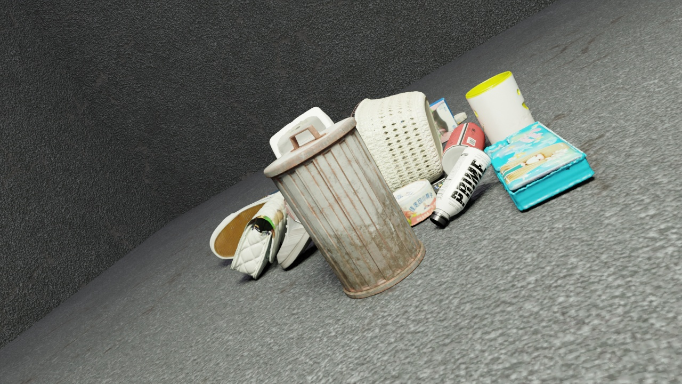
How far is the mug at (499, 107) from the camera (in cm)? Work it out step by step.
Endpoints: (486, 80), (514, 132)
Actual size ≈ 10.2 cm
Size in the image = √((514 - 486)² + (132 - 80)²) = 59 px
Focal length ≈ 490 px
Distance = focal length × actual size / size in the image = 490 × 10.2 / 59 = 84.7 cm
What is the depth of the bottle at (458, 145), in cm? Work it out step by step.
Endpoints: (442, 164), (484, 135)
Actual size ≈ 9.0 cm
Size in the image = √((484 - 442)² + (164 - 135)²) = 51 px
Distance = focal length × actual size / size in the image = 490 × 9.0 / 51 = 86.5 cm
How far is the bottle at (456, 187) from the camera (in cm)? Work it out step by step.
Endpoints: (480, 149), (437, 225)
Actual size ≈ 11.9 cm
Size in the image = √((480 - 437)² + (225 - 149)²) = 87 px
Distance = focal length × actual size / size in the image = 490 × 11.9 / 87 = 67.0 cm
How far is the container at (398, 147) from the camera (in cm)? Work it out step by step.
Endpoints: (369, 98), (392, 191)
Actual size ≈ 18.1 cm
Size in the image = √((392 - 369)² + (191 - 98)²) = 96 px
Distance = focal length × actual size / size in the image = 490 × 18.1 / 96 = 92.4 cm
